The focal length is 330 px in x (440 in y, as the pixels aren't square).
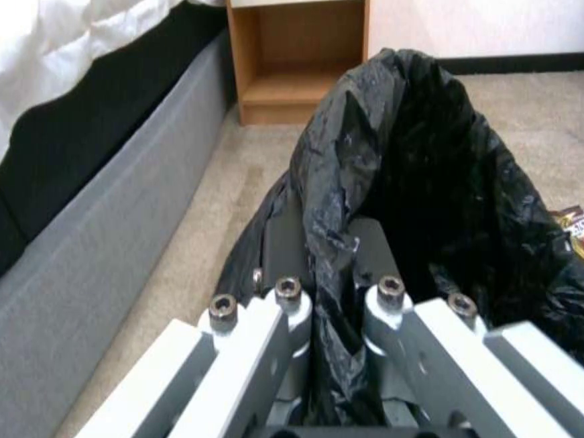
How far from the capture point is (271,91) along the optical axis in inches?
41.67

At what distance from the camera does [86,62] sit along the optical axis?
0.449 meters

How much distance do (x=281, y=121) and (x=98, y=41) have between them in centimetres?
62.1

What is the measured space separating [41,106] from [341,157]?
49.0cm

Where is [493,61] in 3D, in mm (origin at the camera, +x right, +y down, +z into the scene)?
(719, -423, 1156)

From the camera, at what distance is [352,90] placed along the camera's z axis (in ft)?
0.482

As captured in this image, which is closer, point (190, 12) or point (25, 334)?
point (25, 334)

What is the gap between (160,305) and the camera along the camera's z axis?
0.607 m

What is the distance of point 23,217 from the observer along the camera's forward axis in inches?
16.89

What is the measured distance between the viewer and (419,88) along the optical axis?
0.175m

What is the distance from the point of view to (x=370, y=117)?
14.6cm

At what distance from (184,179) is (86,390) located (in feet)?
1.285

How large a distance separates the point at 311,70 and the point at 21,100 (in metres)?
0.925

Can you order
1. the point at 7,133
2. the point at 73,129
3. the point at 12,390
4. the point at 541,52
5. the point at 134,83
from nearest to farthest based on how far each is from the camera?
the point at 7,133
the point at 12,390
the point at 73,129
the point at 134,83
the point at 541,52

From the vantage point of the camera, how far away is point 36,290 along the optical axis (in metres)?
0.423

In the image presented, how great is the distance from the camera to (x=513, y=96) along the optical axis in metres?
1.050

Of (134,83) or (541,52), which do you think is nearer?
(134,83)

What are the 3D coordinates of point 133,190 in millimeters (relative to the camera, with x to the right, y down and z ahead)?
(-294, -40, 598)

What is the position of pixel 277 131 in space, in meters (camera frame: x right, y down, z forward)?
(-0.045, -0.207, 1.017)

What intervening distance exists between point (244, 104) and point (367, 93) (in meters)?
0.936

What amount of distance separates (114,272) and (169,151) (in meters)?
0.243

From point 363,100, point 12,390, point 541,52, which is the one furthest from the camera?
point 541,52
